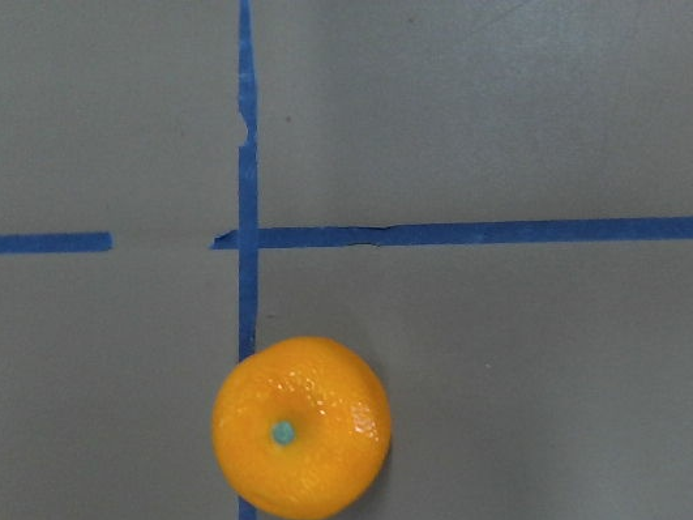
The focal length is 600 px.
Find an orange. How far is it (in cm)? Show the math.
Location: (302, 414)
Endpoints: (222, 470), (383, 389)
Apparent size = √((383 − 222)² + (470 − 389)²) = 180 px
Physical size ≈ 7.4 cm
Depth = focal length × physical size ÷ apparent size = 600 × 7.4 ÷ 180 = 24.7 cm
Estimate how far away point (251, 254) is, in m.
0.293
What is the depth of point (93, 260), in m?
0.303
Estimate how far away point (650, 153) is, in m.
0.270
